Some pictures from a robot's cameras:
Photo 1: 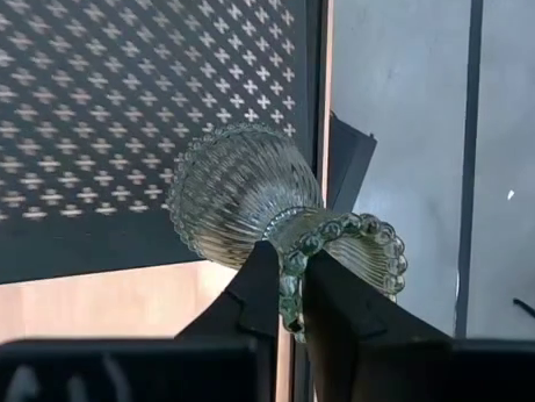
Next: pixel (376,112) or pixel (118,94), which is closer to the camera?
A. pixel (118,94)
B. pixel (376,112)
A
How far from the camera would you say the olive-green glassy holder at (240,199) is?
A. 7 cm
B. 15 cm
B
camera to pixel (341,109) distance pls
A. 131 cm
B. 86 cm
A
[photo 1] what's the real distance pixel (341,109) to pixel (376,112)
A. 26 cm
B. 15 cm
B
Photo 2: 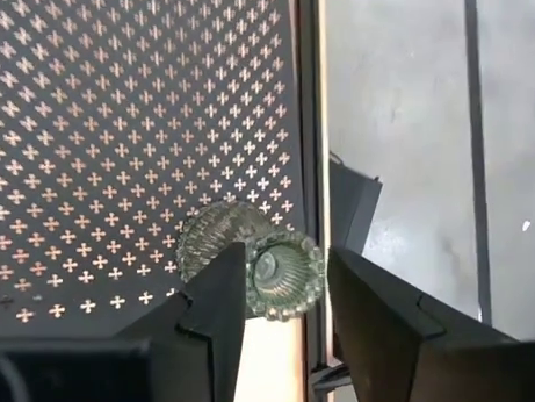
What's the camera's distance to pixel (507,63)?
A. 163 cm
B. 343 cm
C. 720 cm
A
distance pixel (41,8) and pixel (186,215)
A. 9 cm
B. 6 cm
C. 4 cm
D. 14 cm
D
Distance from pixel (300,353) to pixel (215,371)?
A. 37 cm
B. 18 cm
A
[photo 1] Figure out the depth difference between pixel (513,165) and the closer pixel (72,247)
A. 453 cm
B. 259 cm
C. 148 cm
C
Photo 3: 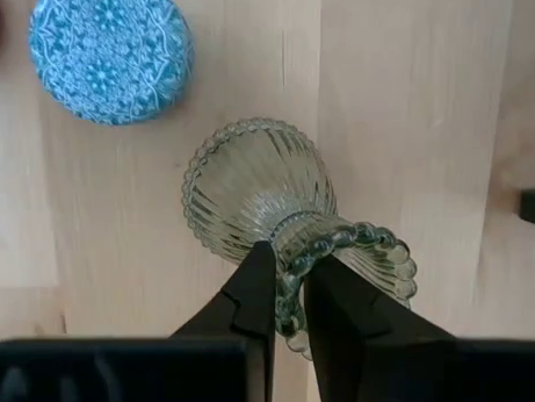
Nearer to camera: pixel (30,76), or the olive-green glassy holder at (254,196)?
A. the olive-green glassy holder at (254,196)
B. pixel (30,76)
A
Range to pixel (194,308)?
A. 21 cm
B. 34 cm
A
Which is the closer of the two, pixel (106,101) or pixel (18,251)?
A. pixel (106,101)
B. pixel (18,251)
A
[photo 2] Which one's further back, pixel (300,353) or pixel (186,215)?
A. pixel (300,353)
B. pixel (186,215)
A
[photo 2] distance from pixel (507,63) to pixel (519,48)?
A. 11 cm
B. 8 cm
A
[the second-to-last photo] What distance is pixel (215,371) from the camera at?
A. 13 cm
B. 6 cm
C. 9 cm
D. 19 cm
B
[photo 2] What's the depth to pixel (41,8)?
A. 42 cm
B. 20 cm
B
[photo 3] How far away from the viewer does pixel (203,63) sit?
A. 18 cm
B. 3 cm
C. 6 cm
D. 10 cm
A
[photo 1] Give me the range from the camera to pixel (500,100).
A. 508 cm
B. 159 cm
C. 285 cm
B
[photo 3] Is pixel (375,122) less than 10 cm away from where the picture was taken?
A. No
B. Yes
A
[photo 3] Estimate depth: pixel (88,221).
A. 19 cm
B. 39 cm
A
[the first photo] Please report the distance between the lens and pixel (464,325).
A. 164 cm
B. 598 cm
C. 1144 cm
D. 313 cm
A
